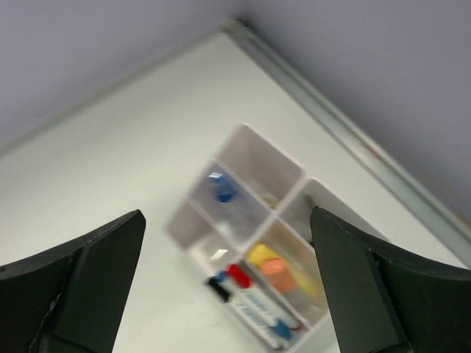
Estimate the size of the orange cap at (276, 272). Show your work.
Actual size ≈ 3.4 cm
Edge pixels: (269, 259), (286, 291)
Size in the image = √((286 − 269)² + (291 − 259)²) = 36 px
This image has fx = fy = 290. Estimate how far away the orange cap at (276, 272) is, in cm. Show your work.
Depth = focal length × actual size ÷ size in the image = 290 × 3.4 ÷ 36 = 27.4 cm
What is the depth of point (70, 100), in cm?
56.0
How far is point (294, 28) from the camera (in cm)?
49.2
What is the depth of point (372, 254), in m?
0.086
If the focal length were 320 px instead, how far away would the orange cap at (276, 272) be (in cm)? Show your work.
Depth = focal length × actual size ÷ size in the image = 320 × 3.4 ÷ 36 = 30.2 cm
